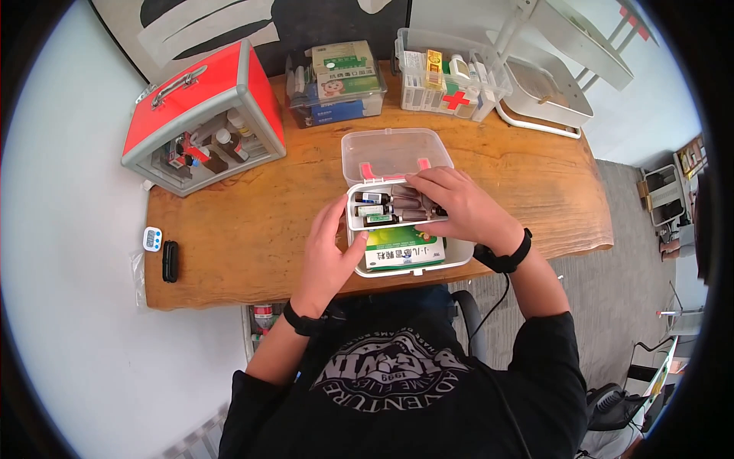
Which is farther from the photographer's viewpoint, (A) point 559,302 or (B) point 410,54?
(B) point 410,54

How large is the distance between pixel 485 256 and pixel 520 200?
27.1cm

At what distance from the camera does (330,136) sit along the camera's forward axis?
53.7cm

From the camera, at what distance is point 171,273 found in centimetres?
46.7

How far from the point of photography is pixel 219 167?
0.507 metres

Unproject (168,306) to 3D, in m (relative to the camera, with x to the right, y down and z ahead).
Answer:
(-0.530, 0.231, 0.479)

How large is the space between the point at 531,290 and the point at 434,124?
17.62 inches

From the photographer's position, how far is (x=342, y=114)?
517 millimetres

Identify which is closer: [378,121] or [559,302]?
[559,302]

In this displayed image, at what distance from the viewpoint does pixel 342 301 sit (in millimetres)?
584

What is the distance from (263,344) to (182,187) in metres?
0.490

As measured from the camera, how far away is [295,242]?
0.490 metres

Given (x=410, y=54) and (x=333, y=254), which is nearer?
(x=333, y=254)

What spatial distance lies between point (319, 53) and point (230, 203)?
1.444ft

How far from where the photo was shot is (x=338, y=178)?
51.8cm

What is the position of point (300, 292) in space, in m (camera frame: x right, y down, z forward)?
(-0.084, 0.105, 0.349)

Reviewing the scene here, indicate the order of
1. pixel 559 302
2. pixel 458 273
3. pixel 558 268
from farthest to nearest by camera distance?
1. pixel 558 268
2. pixel 458 273
3. pixel 559 302

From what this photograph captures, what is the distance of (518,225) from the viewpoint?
300 millimetres

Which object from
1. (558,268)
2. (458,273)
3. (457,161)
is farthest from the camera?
(558,268)

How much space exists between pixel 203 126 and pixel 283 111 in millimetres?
218

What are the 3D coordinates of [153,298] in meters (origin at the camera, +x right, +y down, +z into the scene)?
(-0.597, 0.218, 0.479)

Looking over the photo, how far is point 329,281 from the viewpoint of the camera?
338mm

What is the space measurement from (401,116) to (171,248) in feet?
2.303
